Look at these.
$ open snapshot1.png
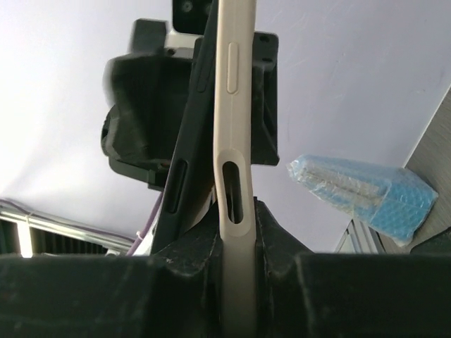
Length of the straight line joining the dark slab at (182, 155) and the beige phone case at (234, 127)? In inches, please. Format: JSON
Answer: {"result_in": 1.8}
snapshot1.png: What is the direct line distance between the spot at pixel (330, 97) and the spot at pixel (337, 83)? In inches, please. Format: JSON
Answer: {"result_in": 1.2}
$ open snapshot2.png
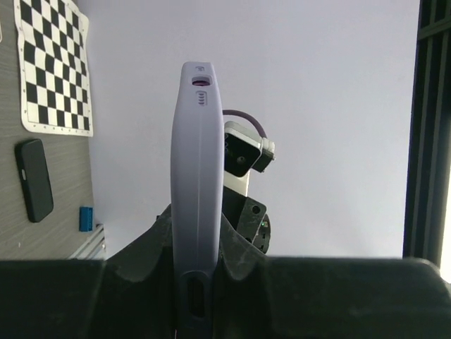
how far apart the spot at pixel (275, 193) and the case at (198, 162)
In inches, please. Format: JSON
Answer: {"result_in": 34.4}
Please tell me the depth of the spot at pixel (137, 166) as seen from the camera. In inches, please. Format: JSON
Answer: {"result_in": 35.0}
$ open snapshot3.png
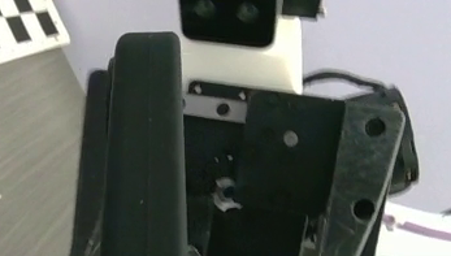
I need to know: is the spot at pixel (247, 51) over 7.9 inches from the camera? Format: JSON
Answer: {"result": true}
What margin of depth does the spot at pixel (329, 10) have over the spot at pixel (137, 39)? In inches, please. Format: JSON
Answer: {"result_in": 25.8}
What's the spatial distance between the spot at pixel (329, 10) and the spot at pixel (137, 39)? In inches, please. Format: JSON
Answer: {"result_in": 27.0}
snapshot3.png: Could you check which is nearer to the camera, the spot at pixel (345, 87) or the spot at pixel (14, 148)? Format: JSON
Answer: {"result": "spot at pixel (14, 148)"}
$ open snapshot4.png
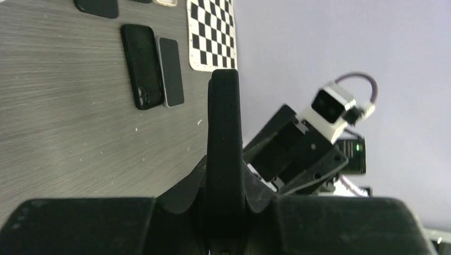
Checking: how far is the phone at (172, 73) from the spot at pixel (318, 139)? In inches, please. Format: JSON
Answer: {"result_in": 13.5}
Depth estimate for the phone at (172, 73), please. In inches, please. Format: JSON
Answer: {"result_in": 19.9}
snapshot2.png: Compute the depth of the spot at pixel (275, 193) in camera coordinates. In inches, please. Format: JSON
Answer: {"result_in": 36.6}
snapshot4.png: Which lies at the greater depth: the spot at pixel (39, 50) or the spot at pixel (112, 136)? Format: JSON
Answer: {"result": "spot at pixel (112, 136)"}
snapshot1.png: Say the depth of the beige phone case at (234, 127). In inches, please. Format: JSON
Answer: {"result_in": 3.9}
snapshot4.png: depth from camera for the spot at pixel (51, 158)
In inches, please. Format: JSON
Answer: {"result_in": 11.5}
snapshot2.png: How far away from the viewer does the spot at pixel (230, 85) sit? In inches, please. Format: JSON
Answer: {"result_in": 34.4}
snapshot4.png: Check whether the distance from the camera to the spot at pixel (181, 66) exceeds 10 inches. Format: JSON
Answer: {"result": true}
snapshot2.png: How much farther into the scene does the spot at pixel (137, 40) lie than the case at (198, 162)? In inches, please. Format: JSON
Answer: {"result_in": 30.0}
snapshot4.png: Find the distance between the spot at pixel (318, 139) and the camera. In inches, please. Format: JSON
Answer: {"result_in": 11.7}
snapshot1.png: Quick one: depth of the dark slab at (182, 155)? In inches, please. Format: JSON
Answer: {"result_in": 5.5}
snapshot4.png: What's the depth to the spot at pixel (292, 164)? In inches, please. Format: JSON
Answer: {"result_in": 12.1}
